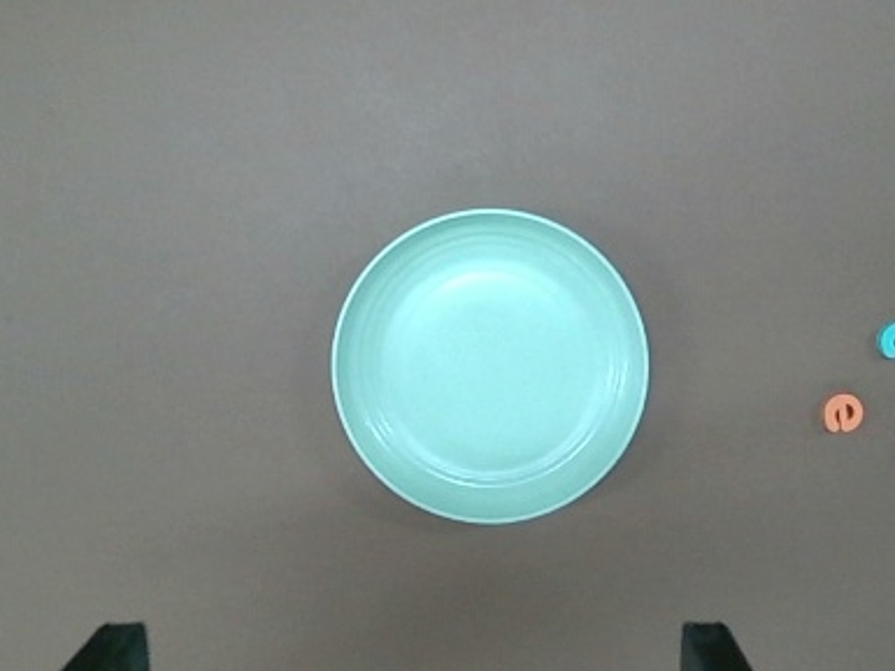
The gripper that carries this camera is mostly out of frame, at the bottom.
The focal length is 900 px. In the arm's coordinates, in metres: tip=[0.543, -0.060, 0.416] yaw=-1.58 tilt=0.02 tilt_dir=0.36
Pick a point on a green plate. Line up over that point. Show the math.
Green plate: pixel (491, 344)
Spot straight below the gripper: (463, 352)
Gap right in the image ≈ 0.019 m
Gap up in the image ≈ 0.005 m
Image right, in the arm's axes = (cos(yaw), sin(yaw)) = (cos(-1.58), sin(-1.58)) = (-0.009, -1.000)
Image up, in the arm's axes = (-sin(yaw), cos(yaw)) = (1.000, -0.009)
Move = gap right × image right + gap up × image up = 0.019 × (-0.009, -1.000) + 0.005 × (1.000, -0.009) = (0.005, -0.019) m
Goal = tip + move = (0.543, -0.060) + (0.005, -0.019) = (0.548, -0.079) m
Distance to move = √(0.005² + (-0.019)²) = 0.01965 m
Lined up to begin with (within 0.02 m)? 0.01965 < 0.02, so yes
